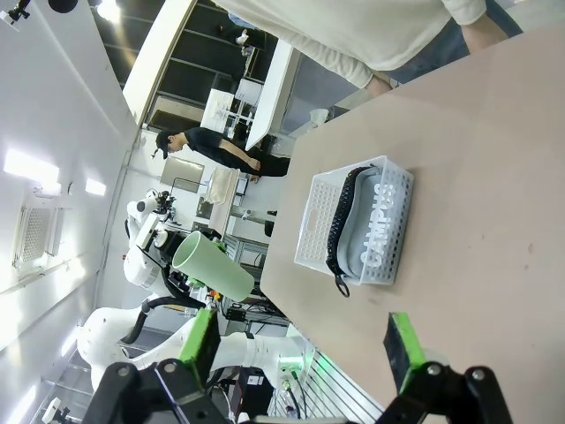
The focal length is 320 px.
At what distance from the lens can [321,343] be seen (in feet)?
2.179

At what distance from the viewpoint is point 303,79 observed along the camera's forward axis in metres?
2.205

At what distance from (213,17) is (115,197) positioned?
137.45 inches

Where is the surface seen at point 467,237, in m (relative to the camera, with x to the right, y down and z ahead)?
(0.249, 0.025, 0.381)

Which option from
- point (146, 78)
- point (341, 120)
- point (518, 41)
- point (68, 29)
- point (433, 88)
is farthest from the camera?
point (146, 78)

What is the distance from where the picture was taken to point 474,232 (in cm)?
37.2

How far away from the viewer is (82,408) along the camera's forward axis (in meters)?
2.479

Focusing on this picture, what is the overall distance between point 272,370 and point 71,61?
109.96 inches

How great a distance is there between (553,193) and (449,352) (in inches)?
9.34

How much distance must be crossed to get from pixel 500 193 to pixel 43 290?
11.902 feet

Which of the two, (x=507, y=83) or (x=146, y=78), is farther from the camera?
(x=146, y=78)

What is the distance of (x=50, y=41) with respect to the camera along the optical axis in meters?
1.635

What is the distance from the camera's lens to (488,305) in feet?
1.051

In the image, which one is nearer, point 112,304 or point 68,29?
point 68,29

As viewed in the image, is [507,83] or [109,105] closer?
[507,83]

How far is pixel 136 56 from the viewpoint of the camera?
4256 mm

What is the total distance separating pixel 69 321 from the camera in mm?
3462

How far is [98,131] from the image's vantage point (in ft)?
10.837

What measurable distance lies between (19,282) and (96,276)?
2588mm

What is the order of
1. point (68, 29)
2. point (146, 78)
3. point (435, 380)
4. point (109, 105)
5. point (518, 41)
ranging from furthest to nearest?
1. point (146, 78)
2. point (109, 105)
3. point (68, 29)
4. point (518, 41)
5. point (435, 380)

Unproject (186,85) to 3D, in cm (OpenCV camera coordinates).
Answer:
(-164.0, -227.0, 493.4)

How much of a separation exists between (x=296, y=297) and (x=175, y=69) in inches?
203.37

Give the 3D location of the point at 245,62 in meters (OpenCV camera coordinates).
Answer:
(-0.643, -2.693, 5.017)
